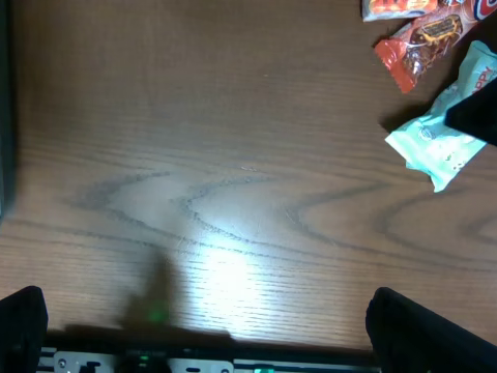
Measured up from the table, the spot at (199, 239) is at 0.000 m.
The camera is 0.333 m above the table.
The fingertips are 0.249 m off the table.
